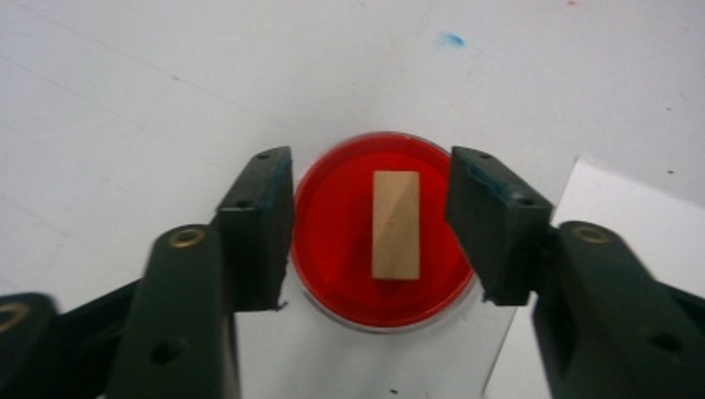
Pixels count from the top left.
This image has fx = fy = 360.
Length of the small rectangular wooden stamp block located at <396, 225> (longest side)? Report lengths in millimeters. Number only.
35

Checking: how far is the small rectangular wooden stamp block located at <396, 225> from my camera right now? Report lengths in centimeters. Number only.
11.6

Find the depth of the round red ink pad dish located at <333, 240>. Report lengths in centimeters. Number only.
14.1

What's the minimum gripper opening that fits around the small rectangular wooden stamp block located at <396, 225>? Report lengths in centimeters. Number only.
1.5

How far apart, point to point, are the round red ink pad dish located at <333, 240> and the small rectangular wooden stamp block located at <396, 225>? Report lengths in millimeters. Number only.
34

